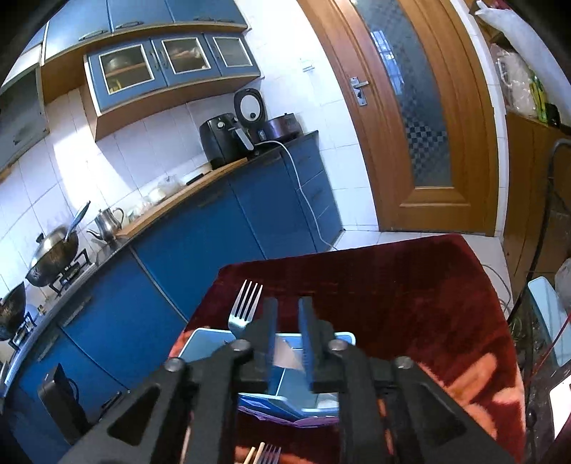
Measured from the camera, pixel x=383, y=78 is 82 cm away.
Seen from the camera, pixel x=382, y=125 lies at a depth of 101 cm.
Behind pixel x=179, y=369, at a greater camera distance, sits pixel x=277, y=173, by 100 cm.
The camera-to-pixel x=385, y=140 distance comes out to 105 cm.
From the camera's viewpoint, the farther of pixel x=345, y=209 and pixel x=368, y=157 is pixel x=345, y=209.
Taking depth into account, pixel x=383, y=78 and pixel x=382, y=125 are 29 cm apart.
